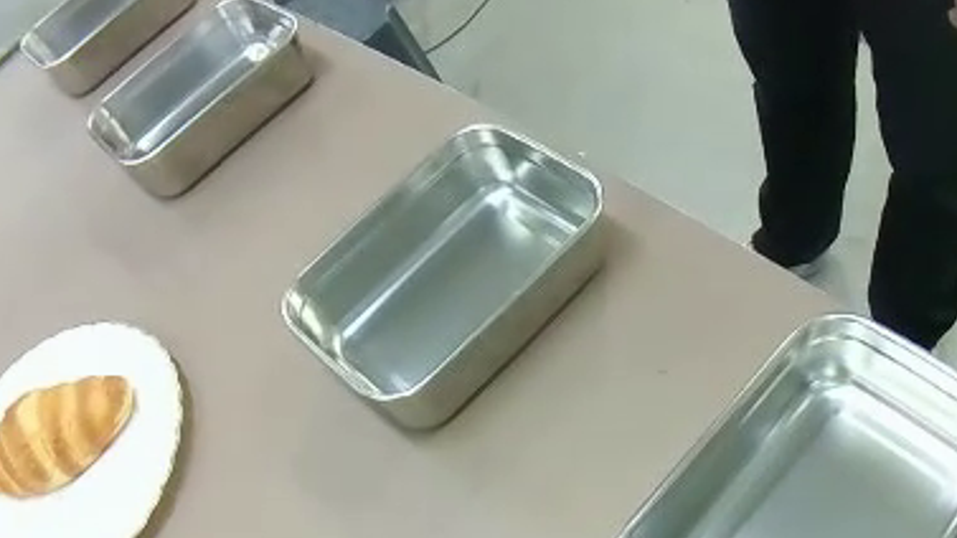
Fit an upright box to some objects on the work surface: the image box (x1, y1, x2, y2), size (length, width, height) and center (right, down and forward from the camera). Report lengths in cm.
- shallow metal tray: [282, 124, 604, 429]; [18.7, 13.9, 5.4]; [-1.1, 0.2, 55.7] cm

